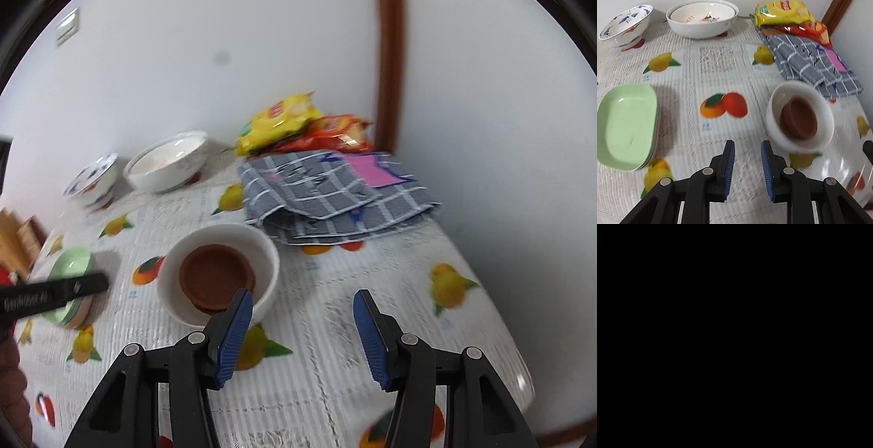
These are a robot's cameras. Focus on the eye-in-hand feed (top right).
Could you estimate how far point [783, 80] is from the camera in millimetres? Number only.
297

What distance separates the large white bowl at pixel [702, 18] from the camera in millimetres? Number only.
359

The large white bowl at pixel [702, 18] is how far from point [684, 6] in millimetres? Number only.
74

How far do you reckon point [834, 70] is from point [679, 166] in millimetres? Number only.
429

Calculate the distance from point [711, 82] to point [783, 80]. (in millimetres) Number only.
160

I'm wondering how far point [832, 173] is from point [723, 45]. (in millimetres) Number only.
381

